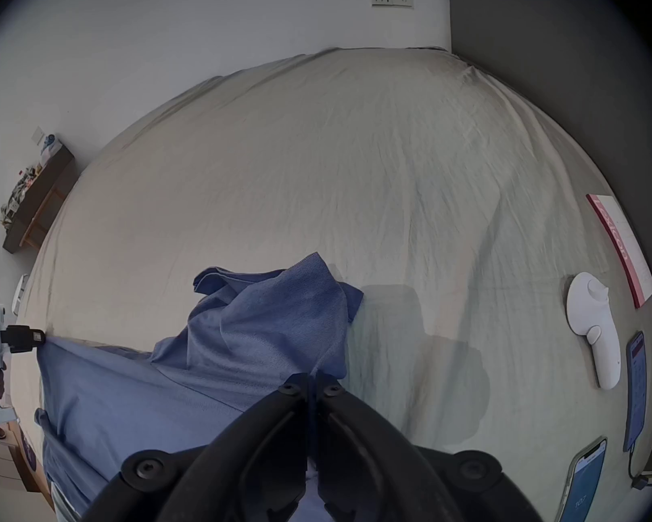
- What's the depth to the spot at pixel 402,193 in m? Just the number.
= 0.250
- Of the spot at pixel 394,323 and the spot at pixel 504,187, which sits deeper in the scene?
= spot at pixel 504,187
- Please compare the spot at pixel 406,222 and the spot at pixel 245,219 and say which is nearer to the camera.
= spot at pixel 406,222
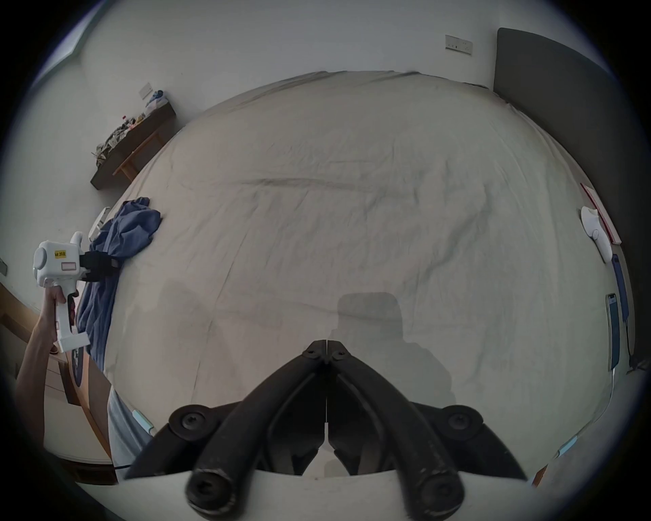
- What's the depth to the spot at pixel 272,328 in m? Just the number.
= 0.174
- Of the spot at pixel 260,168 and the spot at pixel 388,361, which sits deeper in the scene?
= spot at pixel 260,168
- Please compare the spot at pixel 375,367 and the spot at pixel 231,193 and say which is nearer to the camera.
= spot at pixel 375,367
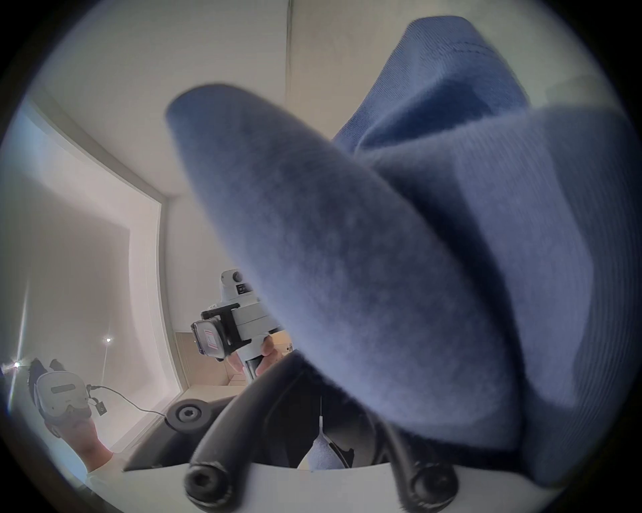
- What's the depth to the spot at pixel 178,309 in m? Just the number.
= 1.791
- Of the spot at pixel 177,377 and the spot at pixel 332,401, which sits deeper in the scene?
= spot at pixel 177,377
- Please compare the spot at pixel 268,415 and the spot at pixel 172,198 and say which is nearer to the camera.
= spot at pixel 268,415
